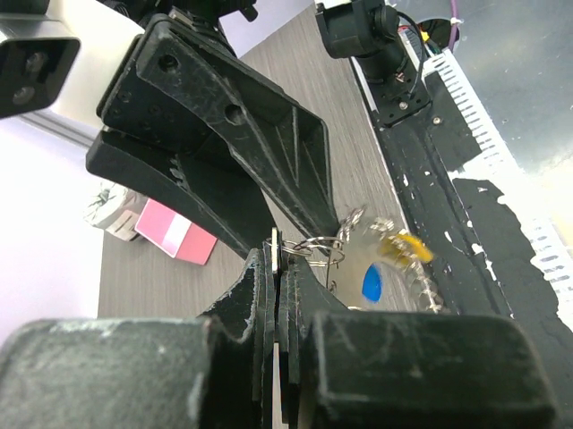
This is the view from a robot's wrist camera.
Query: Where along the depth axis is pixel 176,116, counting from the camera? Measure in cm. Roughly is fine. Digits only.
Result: 17
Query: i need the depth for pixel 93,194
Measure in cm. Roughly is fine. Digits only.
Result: 70
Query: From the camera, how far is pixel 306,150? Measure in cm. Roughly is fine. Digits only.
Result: 20
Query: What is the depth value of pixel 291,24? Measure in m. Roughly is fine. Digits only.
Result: 0.70
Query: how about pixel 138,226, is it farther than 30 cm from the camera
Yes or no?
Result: Yes
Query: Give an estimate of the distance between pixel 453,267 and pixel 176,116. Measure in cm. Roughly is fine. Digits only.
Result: 35
